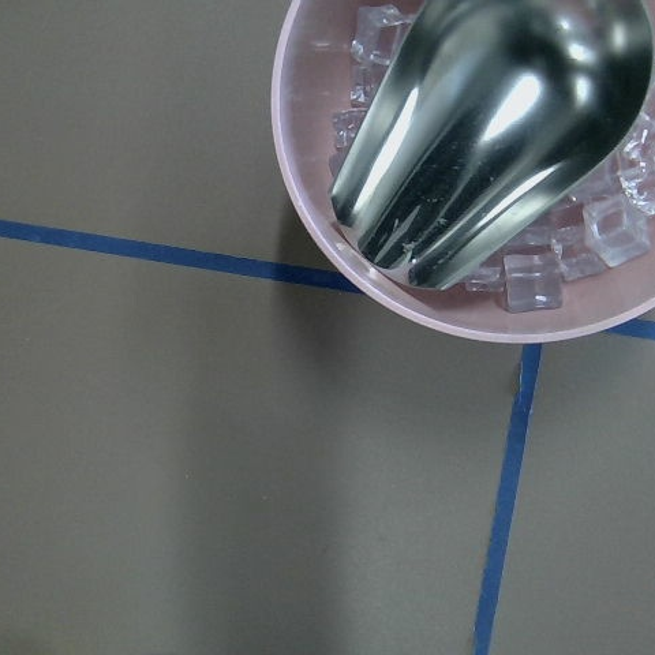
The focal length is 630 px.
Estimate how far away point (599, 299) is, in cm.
28.0
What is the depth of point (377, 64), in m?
0.311
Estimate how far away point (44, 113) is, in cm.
37.0
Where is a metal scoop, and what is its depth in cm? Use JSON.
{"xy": [504, 98], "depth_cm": 26.8}
